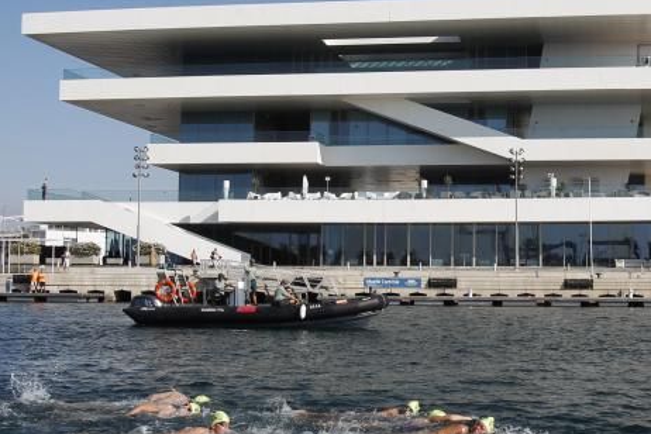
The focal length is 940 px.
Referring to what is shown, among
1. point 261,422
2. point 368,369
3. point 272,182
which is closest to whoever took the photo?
point 261,422

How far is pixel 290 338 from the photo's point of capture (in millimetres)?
30871

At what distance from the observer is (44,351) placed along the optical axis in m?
27.9

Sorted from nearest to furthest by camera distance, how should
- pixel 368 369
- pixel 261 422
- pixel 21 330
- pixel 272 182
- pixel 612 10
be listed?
pixel 261 422 < pixel 368 369 < pixel 21 330 < pixel 612 10 < pixel 272 182

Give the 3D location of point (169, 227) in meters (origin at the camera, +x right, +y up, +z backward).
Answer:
(-8.67, -0.58, -55.25)

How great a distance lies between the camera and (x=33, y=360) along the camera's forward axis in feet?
84.6

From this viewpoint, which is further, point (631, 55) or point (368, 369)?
point (631, 55)

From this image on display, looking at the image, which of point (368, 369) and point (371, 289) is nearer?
point (368, 369)

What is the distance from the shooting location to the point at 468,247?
52.1 m

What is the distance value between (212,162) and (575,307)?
933 inches

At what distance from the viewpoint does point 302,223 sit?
55135 millimetres

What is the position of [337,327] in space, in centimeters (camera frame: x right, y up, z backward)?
(46, -390, -3363)

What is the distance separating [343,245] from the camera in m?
54.6

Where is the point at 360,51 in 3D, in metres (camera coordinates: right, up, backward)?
(2.09, 9.82, -56.18)

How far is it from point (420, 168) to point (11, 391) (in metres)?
38.8

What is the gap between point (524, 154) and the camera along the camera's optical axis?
170ft

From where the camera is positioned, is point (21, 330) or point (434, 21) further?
point (434, 21)

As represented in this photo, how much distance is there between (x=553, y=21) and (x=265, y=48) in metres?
18.2

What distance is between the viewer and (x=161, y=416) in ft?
54.3

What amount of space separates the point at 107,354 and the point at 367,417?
1273 centimetres

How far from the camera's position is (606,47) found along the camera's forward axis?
53234 mm

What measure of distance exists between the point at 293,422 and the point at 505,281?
33593 mm

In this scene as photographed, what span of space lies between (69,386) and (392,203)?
3367cm
